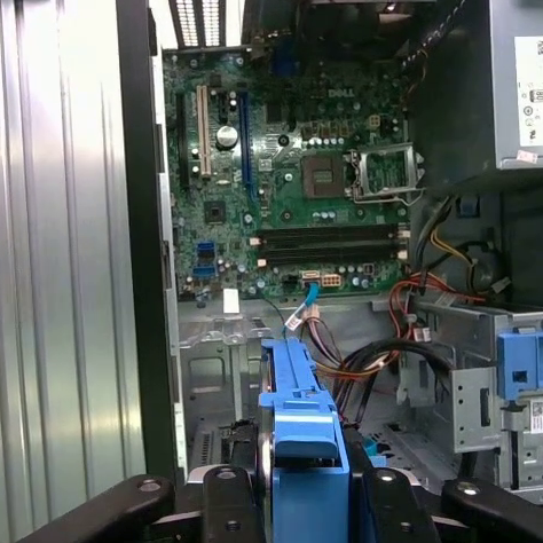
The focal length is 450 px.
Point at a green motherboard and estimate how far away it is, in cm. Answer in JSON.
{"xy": [275, 217], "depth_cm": 45.2}
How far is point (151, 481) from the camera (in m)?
0.107
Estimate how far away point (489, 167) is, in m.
0.331
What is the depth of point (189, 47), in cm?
43.0
